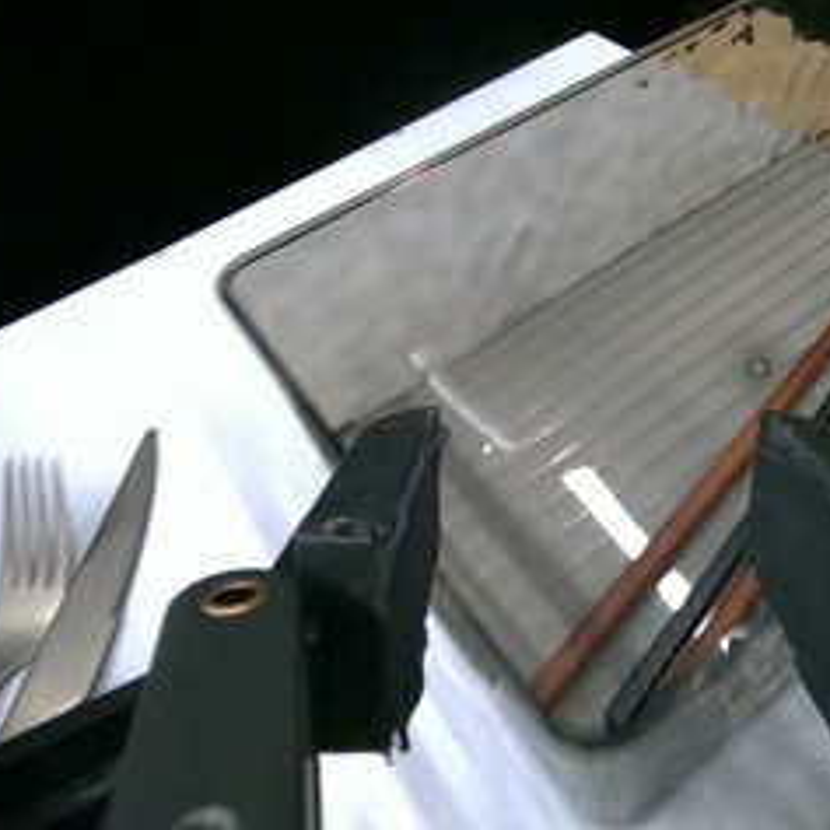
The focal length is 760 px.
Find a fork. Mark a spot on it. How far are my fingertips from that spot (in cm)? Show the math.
Where the fingertips would meet: pixel (581, 454), depth ≈ 11.2 cm
Fork: pixel (33, 565), depth ≈ 23.1 cm
Ahead = object depth - fingertip depth = 23.1 - 11.2 = 11.9 cm
Right of the fingertips ≈ -15.8 cm
Down from the fingertips ≈ 4.1 cm
Distance = √(ahead² + right² + down²) = √(11.9² + (-15.8)² + 4.1²) = 20.2 cm
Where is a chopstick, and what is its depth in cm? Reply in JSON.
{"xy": [562, 670], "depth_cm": 19.7}
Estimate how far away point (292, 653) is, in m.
0.06
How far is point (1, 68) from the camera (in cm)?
33.6
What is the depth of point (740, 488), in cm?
22.4
